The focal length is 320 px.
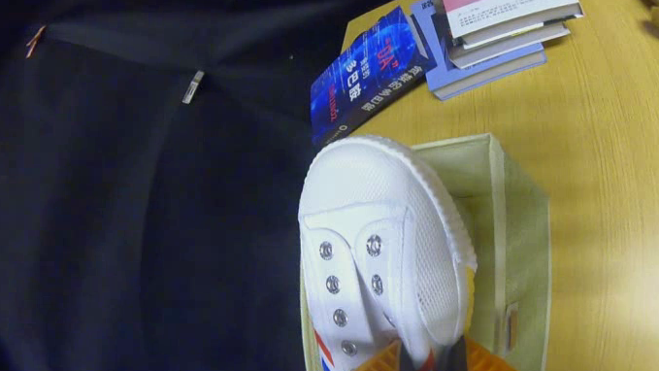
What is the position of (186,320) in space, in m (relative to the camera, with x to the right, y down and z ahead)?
(-0.424, 0.382, 0.738)

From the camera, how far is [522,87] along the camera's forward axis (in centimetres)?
33.9

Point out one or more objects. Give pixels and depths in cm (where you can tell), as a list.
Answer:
- white shoe [379,246]: 12.6 cm
- open storage box [520,246]

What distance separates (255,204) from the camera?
0.913 meters

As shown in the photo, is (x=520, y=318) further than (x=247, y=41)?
No

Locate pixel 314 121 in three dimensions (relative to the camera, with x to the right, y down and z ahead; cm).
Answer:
(-3.4, -14.1, 61.6)

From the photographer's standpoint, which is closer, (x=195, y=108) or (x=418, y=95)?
(x=418, y=95)

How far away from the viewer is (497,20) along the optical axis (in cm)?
28.6

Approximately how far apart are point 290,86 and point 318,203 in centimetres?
97.7

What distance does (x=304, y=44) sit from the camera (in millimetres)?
913

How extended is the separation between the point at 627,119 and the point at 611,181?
0.087 m

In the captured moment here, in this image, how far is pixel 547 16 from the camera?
0.254 m

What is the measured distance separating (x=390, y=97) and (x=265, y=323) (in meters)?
0.747

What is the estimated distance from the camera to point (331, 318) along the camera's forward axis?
0.144 meters

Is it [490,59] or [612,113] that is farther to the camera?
[490,59]

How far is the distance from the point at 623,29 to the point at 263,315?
1054 millimetres

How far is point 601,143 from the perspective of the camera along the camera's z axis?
248 mm

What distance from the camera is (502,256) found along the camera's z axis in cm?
16.3
